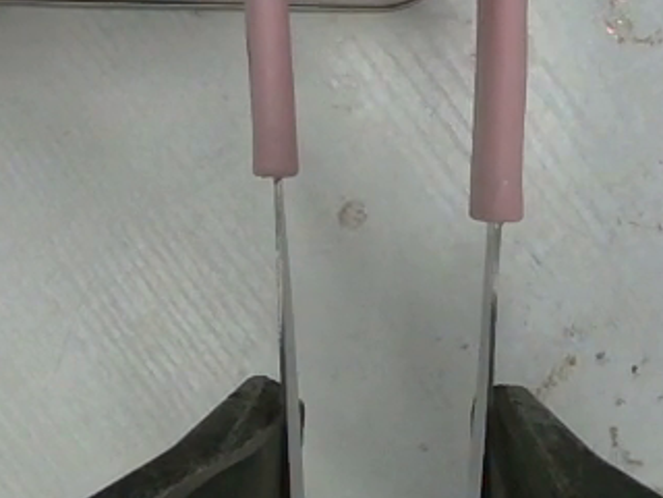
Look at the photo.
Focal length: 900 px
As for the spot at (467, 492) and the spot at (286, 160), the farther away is the spot at (467, 492).
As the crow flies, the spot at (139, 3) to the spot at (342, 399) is 10.2 cm.
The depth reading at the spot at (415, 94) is 20.7 cm.
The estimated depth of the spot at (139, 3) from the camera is 20.8 cm.
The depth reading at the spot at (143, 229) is 21.3 cm.
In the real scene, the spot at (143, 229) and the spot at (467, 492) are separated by 10.0 cm, point to point.
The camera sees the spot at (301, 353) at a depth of 21.5 cm.
